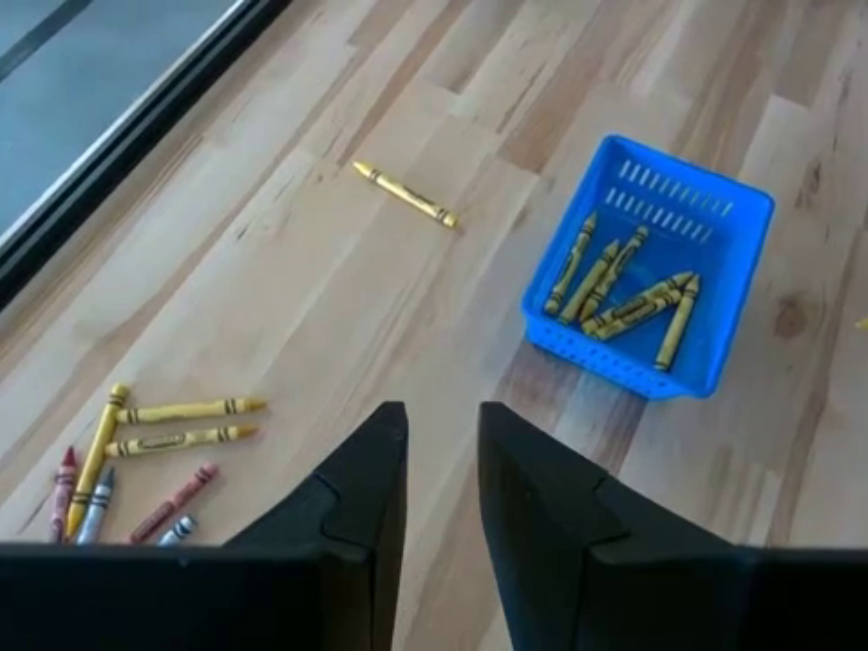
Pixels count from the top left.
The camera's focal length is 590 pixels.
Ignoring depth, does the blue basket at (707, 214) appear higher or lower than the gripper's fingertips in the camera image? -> Higher.
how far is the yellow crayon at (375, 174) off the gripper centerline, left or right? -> Left: 2.5 cm.
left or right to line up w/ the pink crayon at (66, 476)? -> Left.
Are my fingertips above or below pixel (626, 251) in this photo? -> Below.
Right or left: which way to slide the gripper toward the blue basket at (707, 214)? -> Right.
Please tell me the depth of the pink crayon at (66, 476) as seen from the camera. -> 34.8 cm.
